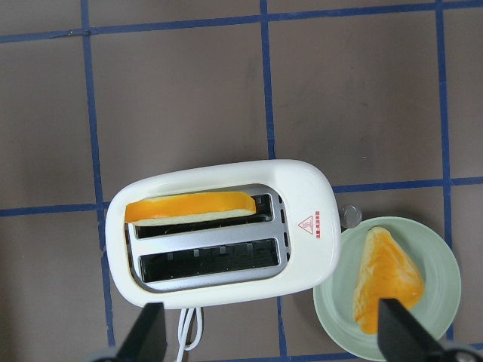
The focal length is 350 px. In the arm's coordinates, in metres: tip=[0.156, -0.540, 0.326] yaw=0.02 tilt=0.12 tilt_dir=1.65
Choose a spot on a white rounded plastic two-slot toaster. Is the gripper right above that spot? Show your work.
White rounded plastic two-slot toaster: at (279, 250)
Where the gripper would land: (258, 243)
Offset right in the image: about 0.020 m
Offset up in the image: about -0.007 m
Image right, in the arm's axes = (cos(yaw), sin(yaw)) = (cos(0.02), sin(0.02)) = (1.000, 0.020)
Image up, in the arm's axes = (-sin(yaw), cos(yaw)) = (-0.020, 1.000)
Move = offset right * image right + offset up * image up = 0.020 * (1.000, 0.020) + (-0.007) * (-0.020, 1.000) = (0.020, -0.007) m
Target = tip + move = (0.156, -0.540) + (0.020, -0.007) = (0.176, -0.547) m
Distance to move = sqrt(0.020^2 + (-0.007)^2) = 0.021 m
Lined up (within 0.02 m)? 0.021 >= 0.02, so no
